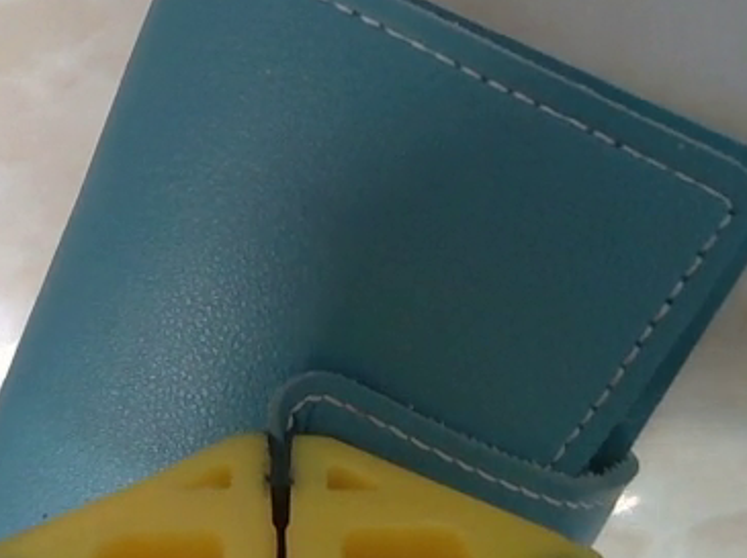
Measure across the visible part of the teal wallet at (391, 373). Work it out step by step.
Actual span: about 7.7 cm
Edge pixels: (66, 229), (629, 479)
Apparent span = sqrt((629 - 66)^2 + (479 - 229)^2) = 616 px
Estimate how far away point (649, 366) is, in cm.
8.7
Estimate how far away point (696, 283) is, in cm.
8.4
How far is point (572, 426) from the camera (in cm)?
8.9
